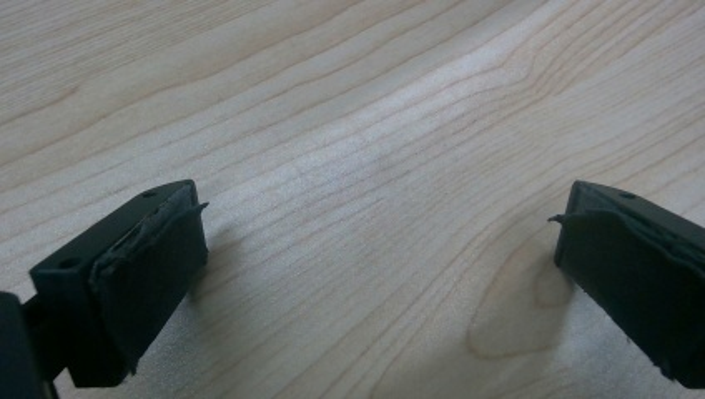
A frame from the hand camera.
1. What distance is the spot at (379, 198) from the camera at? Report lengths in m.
0.105 m
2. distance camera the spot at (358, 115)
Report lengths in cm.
11.5 cm
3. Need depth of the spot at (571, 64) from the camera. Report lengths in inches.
4.9 in
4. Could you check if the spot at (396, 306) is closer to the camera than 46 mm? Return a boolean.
false
